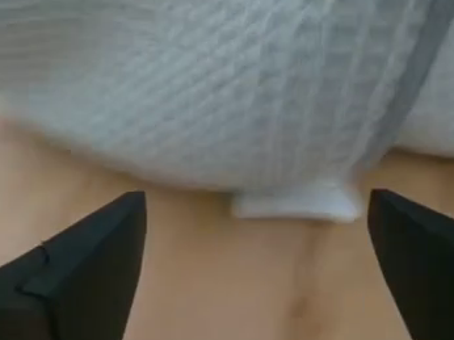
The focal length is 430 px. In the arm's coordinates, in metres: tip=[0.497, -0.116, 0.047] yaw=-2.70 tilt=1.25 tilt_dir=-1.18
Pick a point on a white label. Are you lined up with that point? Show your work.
White label: at (297, 204)
Going straight down, the gripper lands at: (233, 312)
Offset right in the picture: about 0.024 m
Offset up in the picture: about 0.042 m
Picture right, in the arm's axes = (cos(yaw), sin(yaw)) = (cos(-2.70), sin(-2.70)) = (-0.904, -0.427)
Picture up, in the arm's axes = (-sin(yaw), cos(yaw)) = (0.427, -0.904)
Move = offset right * picture right + offset up * picture up = 0.024 * (-0.904, -0.427) + 0.042 * (0.427, -0.904) = (-0.004, -0.048) m
New position = tip + move = (0.497, -0.116) + (-0.004, -0.048) = (0.493, -0.164) m
Distance to move = sqrt((-0.004)^2 + (-0.048)^2) = 0.048 m
Lined up (within 0.02 m)? 0.048 >= 0.02, so no
